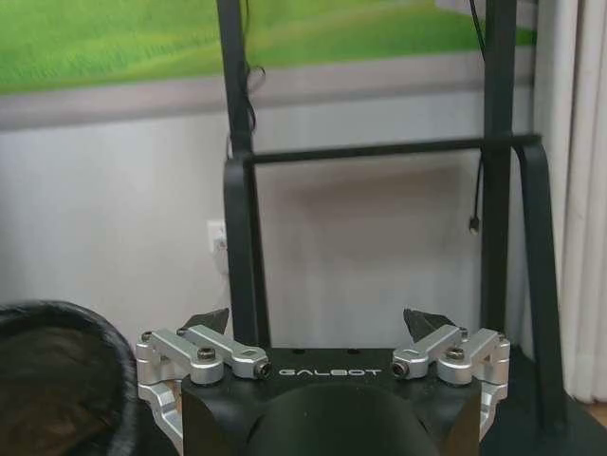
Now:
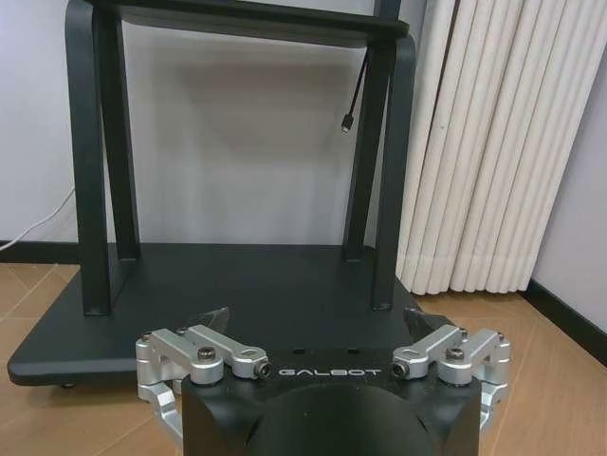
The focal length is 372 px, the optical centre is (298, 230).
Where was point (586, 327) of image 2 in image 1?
out of view
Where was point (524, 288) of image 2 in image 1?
out of view
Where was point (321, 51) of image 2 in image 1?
[431, 157]
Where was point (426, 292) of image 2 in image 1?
[593, 398]
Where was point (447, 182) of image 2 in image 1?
[596, 272]
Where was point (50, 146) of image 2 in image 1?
[191, 273]
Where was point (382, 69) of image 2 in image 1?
[504, 169]
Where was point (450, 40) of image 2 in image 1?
[572, 131]
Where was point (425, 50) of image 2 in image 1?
[546, 144]
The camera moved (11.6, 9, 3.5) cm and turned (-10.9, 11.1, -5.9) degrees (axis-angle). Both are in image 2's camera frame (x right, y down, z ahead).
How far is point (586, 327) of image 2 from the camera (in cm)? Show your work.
Match in image 1: out of view, so can't triangulate
Depth by eye ~ 80.4 cm
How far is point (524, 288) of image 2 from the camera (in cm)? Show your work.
Match in image 1: out of view, so can't triangulate
Depth by eye ~ 94.4 cm
